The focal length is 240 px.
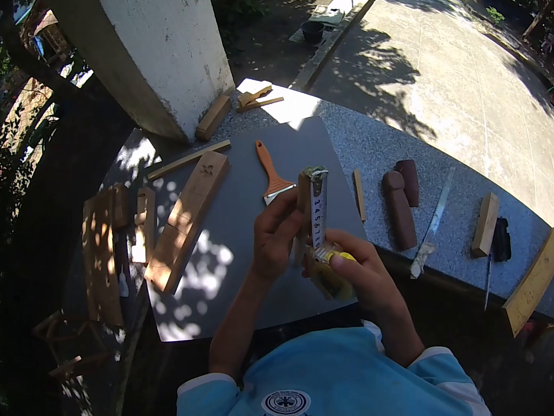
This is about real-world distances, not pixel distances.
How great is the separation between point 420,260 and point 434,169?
0.753 feet

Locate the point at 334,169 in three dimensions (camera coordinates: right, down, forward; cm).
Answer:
(11.7, -7.8, 46.6)

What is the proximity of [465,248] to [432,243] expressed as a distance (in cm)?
10.4

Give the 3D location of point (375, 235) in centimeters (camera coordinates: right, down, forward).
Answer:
(19.6, 5.6, 43.5)

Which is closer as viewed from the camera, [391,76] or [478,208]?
[478,208]

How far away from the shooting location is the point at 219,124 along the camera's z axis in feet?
1.797

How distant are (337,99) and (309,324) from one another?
5.577 feet

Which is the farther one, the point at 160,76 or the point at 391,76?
the point at 391,76

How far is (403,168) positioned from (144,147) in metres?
0.648

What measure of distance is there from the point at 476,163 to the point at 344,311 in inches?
76.48

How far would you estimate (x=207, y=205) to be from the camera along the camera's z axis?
0.446 metres

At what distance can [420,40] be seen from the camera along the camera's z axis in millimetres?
1900

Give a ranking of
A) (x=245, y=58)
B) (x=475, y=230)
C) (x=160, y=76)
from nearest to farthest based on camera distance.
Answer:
(x=160, y=76), (x=475, y=230), (x=245, y=58)

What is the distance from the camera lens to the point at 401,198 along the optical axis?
415 millimetres

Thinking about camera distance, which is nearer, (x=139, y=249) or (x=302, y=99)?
(x=139, y=249)

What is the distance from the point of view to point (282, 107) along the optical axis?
1.803 ft

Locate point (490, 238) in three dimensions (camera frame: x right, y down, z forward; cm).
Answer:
(48.5, 7.2, 36.7)

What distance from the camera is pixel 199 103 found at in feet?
1.575

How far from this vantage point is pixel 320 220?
0.224m

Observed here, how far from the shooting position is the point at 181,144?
53.9 cm

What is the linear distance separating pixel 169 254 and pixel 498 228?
0.763m

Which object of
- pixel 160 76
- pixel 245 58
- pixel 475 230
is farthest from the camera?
pixel 245 58

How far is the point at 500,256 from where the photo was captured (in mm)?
373
